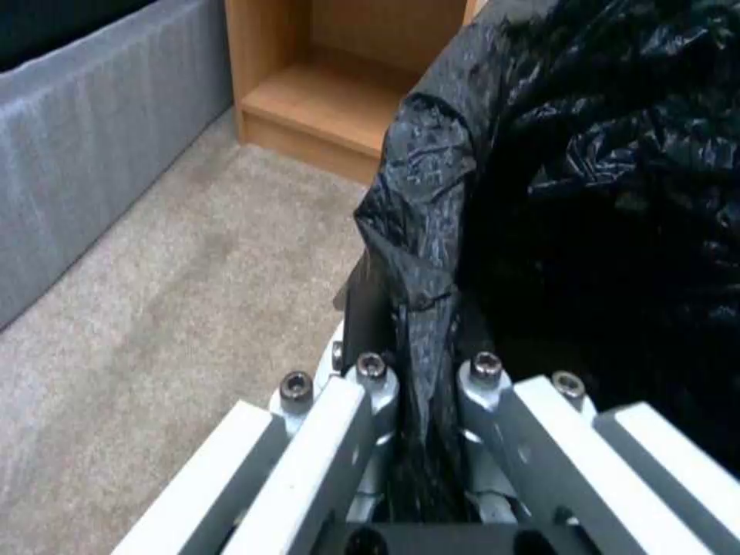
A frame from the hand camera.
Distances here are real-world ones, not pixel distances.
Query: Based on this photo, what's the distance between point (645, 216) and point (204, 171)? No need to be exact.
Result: 0.65 m
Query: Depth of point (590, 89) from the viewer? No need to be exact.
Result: 0.17 m
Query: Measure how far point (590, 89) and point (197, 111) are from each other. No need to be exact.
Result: 0.69 m
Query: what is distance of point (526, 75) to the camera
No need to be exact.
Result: 0.15 m
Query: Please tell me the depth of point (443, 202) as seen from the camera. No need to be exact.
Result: 0.11 m
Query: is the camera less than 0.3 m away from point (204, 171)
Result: No
